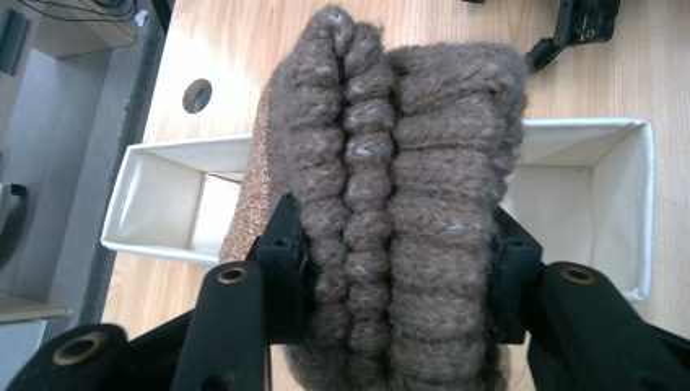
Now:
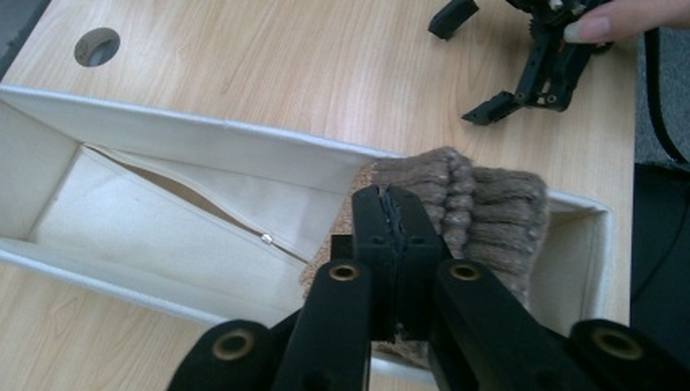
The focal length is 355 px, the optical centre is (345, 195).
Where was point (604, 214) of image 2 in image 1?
[644, 126]
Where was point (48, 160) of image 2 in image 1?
[187, 190]
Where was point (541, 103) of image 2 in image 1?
[582, 40]
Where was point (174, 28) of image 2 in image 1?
[248, 64]
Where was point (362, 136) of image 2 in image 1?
hidden
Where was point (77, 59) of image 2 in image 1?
[185, 109]
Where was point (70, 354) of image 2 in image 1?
hidden
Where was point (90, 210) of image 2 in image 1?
[222, 221]
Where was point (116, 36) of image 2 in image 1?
[208, 83]
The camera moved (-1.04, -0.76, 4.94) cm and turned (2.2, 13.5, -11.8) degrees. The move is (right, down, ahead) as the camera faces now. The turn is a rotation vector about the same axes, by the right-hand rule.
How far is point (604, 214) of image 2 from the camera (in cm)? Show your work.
In image 1: (644, 126)
Lens distortion: small
With the camera's turn undone = (644, 126) rotated by (-2.2, -13.5, 11.8) degrees = (527, 194)
Parallax in x = 527 - 604 = -77 px
Pixels from centre = 527 - 345 = 182 px
Depth = (focal length · move right - pixels from centre · move ahead) / parallax = (355 · (-1.04) - 182 · 4.94) / (-77) = (-369.2 - 899.08) / (-77) = -1268.28 / (-77) = 16.5 cm
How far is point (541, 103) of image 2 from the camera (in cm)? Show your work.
In image 1: (582, 40)
Lens distortion: small
With the camera's turn undone = (582, 40) rotated by (-2.2, -13.5, 11.8) degrees = (495, 110)
Parallax in x = 495 - 541 = -46 px
Pixels from centre = 495 - 345 = 150 px
Depth = (focal length · move right - pixels from centre · move ahead) / parallax = (355 · (-1.04) - 150 · 4.94) / (-46) = (-369.2 - 741) / (-46) = -1110.2 / (-46) = 24.1 cm
